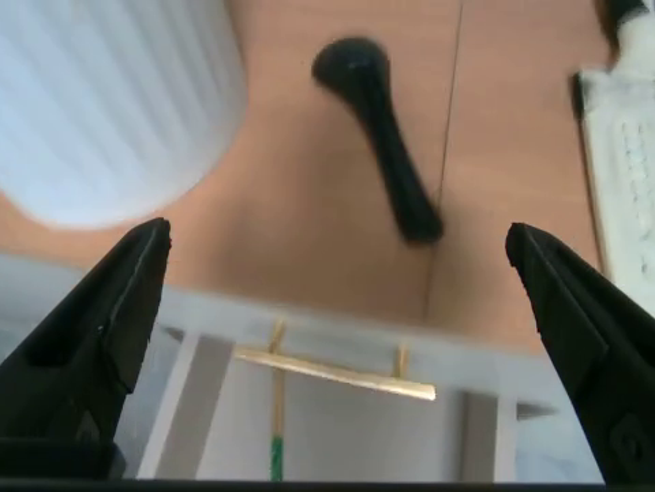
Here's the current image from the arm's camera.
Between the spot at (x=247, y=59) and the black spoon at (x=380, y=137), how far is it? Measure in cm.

About 11.0 centimeters

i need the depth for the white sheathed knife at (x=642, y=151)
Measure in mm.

About 233 millimeters

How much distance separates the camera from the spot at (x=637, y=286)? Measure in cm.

About 20.0 centimeters

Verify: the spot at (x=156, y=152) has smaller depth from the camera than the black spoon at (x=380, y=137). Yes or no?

Yes

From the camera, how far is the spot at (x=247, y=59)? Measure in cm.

About 28.2 centimeters

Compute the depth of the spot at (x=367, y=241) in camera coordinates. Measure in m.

About 0.227 meters

